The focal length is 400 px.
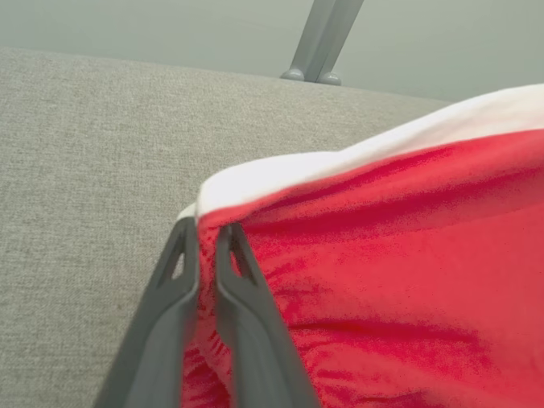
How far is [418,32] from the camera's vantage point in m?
0.653

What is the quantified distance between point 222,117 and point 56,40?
414 mm

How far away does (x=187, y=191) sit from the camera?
19.0cm

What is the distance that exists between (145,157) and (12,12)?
45.3cm

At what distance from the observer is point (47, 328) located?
0.125m

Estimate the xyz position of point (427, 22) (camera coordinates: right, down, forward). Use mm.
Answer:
(230, -273, 643)

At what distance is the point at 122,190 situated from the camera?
0.179 m

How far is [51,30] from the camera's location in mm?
498

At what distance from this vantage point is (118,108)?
0.743 feet

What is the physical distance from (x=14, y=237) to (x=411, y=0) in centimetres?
63.6

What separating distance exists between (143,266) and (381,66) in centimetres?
62.5

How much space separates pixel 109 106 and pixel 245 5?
0.397 metres

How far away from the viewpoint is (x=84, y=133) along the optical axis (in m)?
0.200

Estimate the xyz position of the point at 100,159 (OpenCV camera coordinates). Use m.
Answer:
(-0.086, -0.023, 0.188)

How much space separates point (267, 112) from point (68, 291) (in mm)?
184

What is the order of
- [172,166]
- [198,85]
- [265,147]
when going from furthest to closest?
[198,85]
[265,147]
[172,166]

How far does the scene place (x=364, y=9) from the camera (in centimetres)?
60.3

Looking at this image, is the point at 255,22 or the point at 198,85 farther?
the point at 255,22

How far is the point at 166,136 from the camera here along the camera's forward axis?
0.717 ft

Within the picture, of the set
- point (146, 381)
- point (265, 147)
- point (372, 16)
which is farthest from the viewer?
point (372, 16)

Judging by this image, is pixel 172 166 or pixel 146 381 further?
pixel 172 166

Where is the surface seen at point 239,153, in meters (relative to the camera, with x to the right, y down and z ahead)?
(-0.018, -0.029, 0.225)
